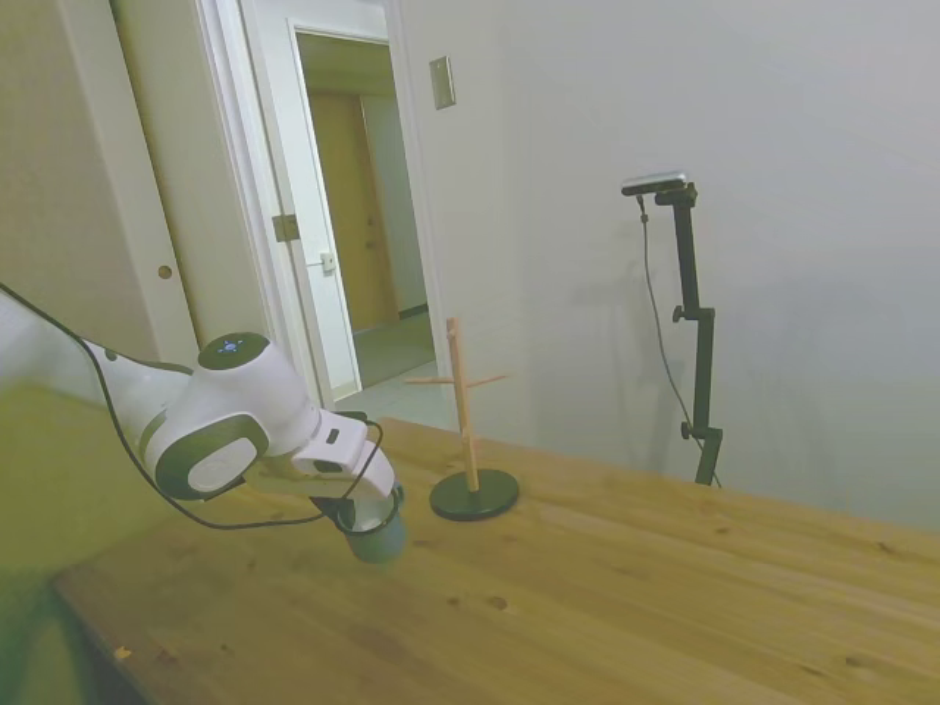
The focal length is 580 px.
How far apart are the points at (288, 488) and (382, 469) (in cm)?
13.8
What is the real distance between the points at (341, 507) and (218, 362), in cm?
28.9
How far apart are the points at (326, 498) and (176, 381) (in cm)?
24.4
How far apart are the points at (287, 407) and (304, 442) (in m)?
0.06
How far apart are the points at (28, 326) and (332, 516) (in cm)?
45.7
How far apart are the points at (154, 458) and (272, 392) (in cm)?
12.5
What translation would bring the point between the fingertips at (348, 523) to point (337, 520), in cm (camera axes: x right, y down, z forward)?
-1.1, -1.1, -2.4
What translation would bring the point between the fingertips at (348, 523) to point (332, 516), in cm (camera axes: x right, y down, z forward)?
-1.6, -1.9, -3.1
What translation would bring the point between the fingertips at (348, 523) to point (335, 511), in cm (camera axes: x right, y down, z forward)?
-0.9, -2.8, -4.2
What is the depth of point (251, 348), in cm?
59.4
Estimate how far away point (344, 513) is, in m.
0.79
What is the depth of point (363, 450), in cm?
69.7
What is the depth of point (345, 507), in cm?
78.9
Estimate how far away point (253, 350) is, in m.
0.59
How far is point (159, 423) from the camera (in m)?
0.58
